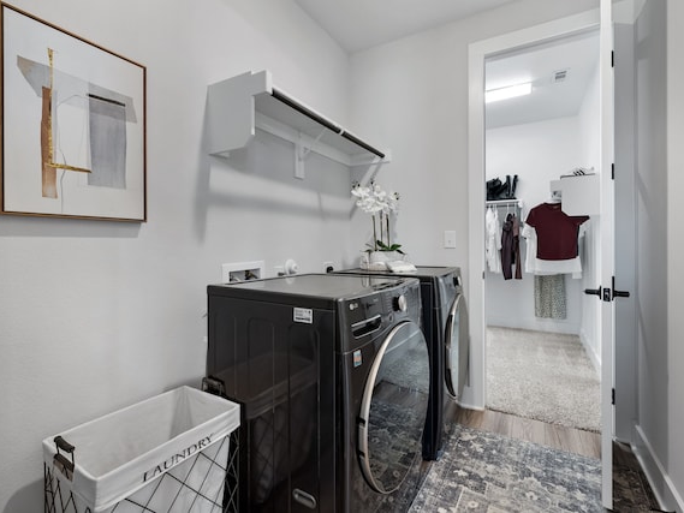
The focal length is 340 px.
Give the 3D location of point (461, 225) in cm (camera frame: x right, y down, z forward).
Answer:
(80, -21, 226)

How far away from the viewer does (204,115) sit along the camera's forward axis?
1.50 m

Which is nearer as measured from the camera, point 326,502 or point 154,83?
point 326,502

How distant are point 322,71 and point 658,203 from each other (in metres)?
2.06

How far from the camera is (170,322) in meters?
1.34

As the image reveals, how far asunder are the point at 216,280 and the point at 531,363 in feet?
9.44

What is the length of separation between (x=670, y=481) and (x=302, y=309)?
168 cm

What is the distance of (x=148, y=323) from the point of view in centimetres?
126

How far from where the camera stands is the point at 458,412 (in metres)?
2.21

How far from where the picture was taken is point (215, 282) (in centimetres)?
154

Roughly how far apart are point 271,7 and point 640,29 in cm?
197

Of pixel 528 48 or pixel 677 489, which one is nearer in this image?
pixel 677 489

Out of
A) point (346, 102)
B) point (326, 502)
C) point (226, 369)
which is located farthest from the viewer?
point (346, 102)

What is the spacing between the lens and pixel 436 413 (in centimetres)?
165

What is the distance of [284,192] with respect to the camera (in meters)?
1.97

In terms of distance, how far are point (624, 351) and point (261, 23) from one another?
269cm

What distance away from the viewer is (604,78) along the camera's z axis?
4.62ft

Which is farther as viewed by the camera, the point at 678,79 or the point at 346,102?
the point at 346,102

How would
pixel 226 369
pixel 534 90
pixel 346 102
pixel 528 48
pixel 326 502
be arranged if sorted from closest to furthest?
pixel 326 502, pixel 226 369, pixel 528 48, pixel 346 102, pixel 534 90

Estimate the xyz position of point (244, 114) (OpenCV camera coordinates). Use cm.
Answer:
(-40, -59, 142)

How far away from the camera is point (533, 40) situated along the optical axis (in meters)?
2.03

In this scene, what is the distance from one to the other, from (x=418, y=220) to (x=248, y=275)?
4.23 feet

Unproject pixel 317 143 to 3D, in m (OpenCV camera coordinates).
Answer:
(-0.15, -0.73, 2.19)
